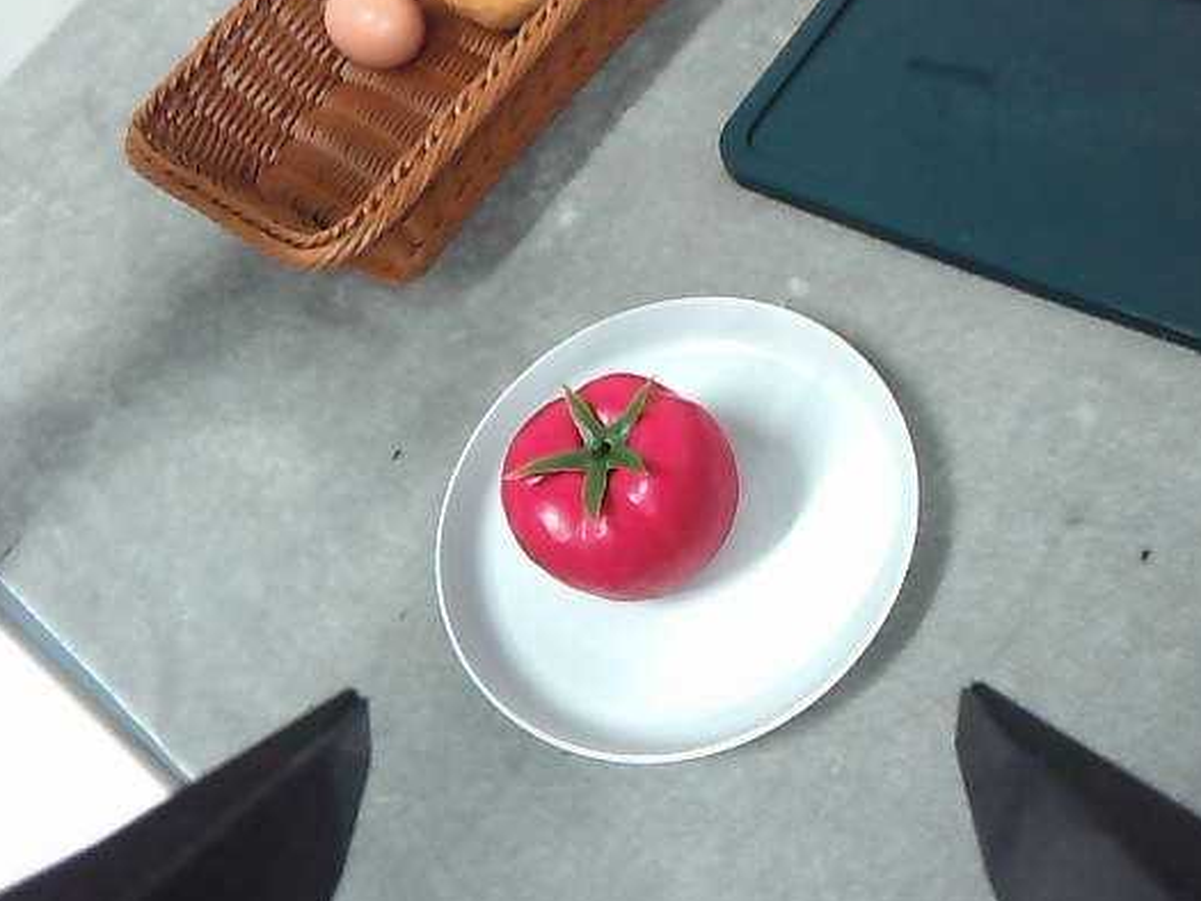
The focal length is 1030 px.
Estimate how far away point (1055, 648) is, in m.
0.331
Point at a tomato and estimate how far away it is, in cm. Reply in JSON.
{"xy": [616, 474], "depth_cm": 33.0}
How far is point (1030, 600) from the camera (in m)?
0.340
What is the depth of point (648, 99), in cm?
49.8
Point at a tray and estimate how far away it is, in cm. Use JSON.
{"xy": [1135, 142], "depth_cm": 39.8}
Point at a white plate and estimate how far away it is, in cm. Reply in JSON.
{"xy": [694, 671], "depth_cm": 36.2}
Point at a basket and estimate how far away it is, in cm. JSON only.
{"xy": [332, 161], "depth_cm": 54.0}
